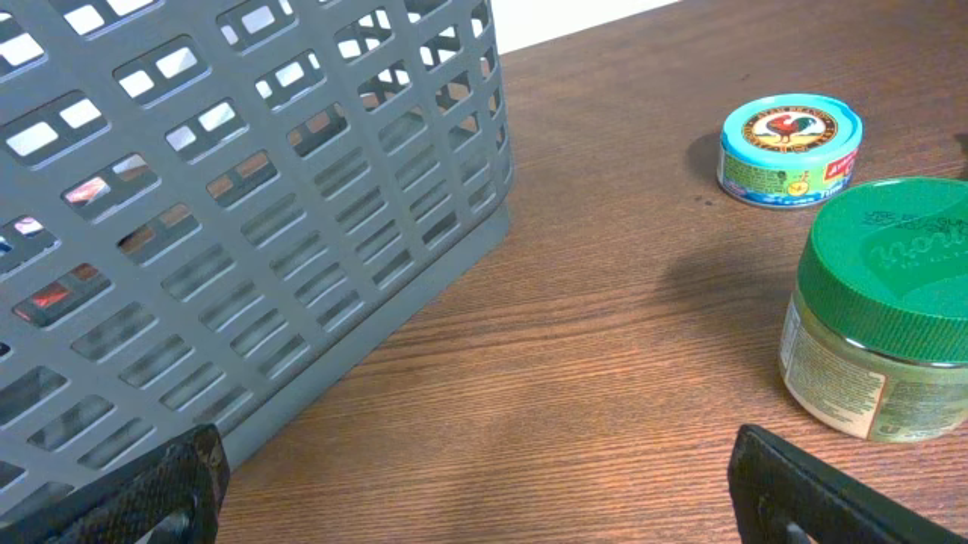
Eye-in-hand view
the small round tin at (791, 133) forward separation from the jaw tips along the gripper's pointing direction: 22.6 cm
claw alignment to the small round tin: 18.4 cm right, then 2.5 cm up
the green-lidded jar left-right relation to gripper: right
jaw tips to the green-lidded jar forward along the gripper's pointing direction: 6.3 cm
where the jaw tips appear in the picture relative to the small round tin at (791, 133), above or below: below
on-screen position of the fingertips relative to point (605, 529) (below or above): above
